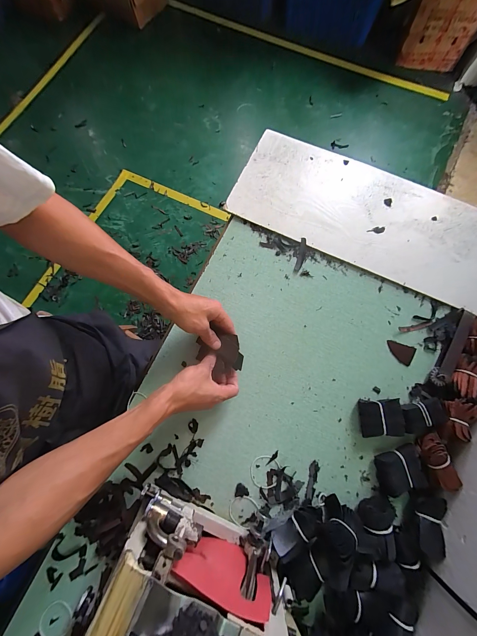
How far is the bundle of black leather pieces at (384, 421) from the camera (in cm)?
44.8
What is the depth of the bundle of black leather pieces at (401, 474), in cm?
43.0
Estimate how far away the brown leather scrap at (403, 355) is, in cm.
48.6
